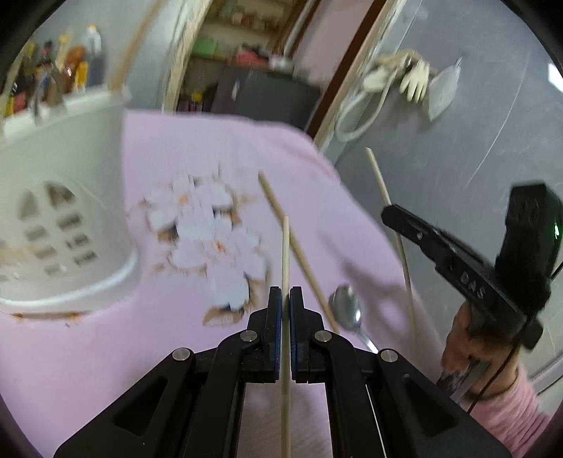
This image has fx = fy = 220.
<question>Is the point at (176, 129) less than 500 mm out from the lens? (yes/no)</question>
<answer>Yes.</answer>
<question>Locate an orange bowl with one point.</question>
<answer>Not in the image.</answer>
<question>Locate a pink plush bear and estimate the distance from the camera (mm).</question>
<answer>No pink plush bear in view.</answer>
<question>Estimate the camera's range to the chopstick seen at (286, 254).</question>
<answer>About 148 mm.</answer>
